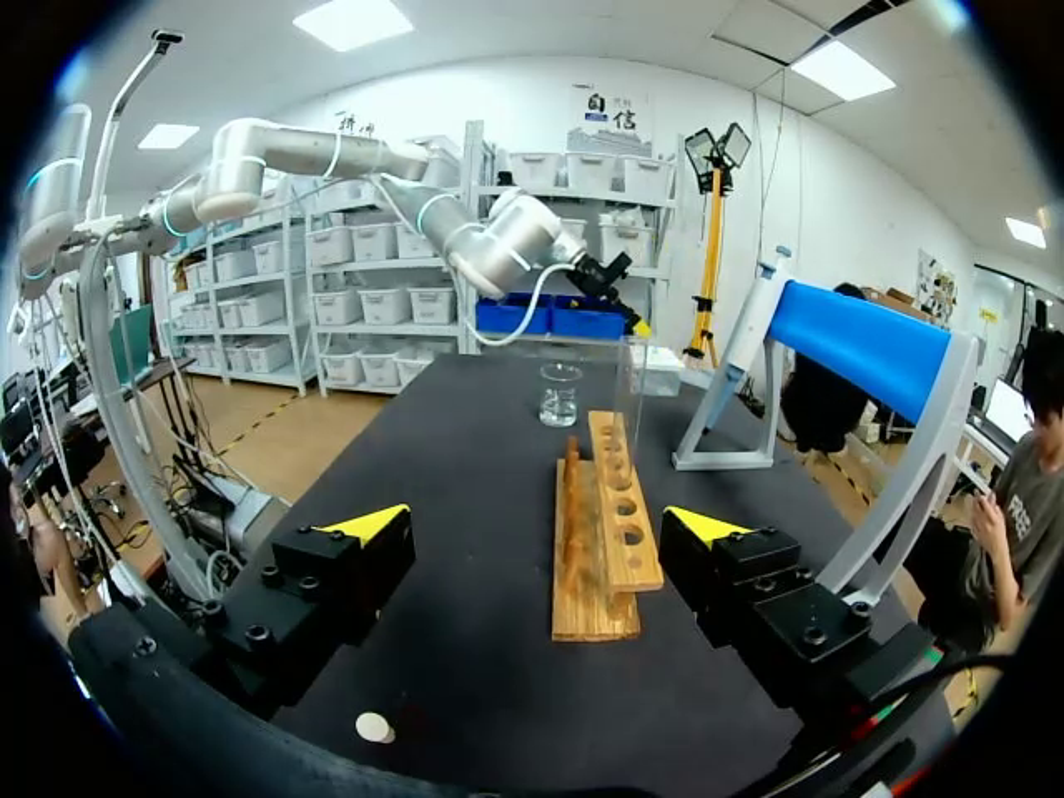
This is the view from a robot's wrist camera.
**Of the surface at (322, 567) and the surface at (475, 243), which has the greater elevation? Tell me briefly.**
It's the surface at (475, 243).

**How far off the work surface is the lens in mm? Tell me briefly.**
It's 264 millimeters up.

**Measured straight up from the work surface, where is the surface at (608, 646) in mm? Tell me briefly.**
Its height is 0 millimeters.

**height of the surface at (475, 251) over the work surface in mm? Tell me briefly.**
It's 259 millimeters up.

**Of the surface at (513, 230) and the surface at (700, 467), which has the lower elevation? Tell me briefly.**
The surface at (700, 467) is lower.

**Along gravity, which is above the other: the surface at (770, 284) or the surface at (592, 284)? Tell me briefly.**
The surface at (770, 284) is higher.

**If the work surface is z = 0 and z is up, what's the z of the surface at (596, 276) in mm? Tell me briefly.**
Its height is 218 millimeters.

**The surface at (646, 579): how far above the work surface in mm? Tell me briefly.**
It's 85 millimeters up.

